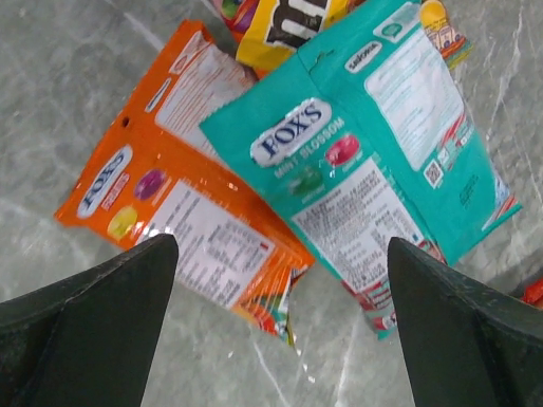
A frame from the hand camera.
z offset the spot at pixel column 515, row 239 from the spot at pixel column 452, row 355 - 18.4 cm.
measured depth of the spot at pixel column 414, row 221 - 21.7 cm.
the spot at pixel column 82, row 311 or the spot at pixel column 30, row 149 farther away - The spot at pixel column 30, row 149.
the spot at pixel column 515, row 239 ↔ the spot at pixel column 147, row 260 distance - 25.0 cm.
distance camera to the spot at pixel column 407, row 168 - 21.1 cm.
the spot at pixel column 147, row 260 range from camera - 12.7 cm.
